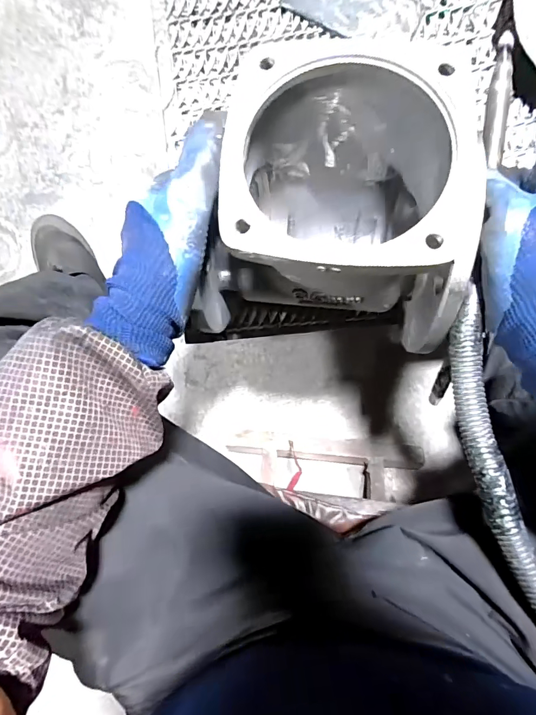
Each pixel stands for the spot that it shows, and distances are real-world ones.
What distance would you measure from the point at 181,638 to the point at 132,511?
0.10 metres

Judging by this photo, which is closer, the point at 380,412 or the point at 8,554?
the point at 8,554

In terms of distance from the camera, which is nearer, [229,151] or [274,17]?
[229,151]

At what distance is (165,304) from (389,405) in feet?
1.61

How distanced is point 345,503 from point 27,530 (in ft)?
1.07

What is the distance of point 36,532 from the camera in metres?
0.22

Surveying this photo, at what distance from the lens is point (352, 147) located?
0.33 m

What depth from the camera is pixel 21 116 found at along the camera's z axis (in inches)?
25.42

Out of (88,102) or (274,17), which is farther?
(88,102)

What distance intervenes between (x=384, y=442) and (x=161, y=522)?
1.430ft

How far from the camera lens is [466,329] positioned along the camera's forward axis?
0.901 ft

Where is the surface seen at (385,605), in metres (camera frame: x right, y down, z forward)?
(0.083, 0.176, 0.284)

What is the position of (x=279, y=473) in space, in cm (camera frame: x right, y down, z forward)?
(1.8, 18.3, 63.6)

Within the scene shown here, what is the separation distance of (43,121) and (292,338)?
0.53 m

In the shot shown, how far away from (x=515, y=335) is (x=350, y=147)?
7.69 inches

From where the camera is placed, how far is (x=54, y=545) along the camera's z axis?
22.4 cm

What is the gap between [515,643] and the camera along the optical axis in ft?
0.94

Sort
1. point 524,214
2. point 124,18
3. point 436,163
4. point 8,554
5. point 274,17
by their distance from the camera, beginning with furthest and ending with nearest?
point 124,18 > point 274,17 > point 436,163 > point 524,214 > point 8,554

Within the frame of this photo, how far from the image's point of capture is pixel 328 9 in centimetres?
40.4

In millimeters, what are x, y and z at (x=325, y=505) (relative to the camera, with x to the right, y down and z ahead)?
(64, 163, 443)

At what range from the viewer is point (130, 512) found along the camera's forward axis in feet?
0.97

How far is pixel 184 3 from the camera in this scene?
0.42 meters

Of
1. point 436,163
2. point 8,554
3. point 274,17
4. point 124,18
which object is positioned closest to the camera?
point 8,554
